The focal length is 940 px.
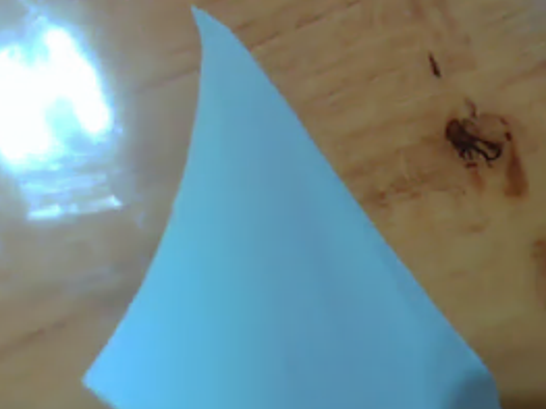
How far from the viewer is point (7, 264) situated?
1.641 feet

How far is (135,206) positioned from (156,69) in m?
0.074

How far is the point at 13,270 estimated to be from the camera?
0.500 meters

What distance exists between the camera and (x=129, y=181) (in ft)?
1.659

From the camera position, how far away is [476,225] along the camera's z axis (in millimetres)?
517

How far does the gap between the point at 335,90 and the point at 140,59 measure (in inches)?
4.14

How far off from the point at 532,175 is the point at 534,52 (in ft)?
0.225

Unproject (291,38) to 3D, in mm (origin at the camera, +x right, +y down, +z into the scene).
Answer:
(10, -90, 512)

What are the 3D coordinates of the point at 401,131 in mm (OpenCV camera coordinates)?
(71, -40, 516)

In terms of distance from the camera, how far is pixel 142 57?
507 millimetres

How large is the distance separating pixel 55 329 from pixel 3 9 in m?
0.168

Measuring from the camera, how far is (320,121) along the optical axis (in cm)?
51.3

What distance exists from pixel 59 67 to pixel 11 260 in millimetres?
104

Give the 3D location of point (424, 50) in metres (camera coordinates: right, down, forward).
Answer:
(0.084, -0.085, 0.517)

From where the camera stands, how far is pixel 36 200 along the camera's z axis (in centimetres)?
50.2

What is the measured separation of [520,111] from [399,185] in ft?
0.265

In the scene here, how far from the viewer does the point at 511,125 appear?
0.520 m

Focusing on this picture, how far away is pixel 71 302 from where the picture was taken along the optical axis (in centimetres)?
50.2
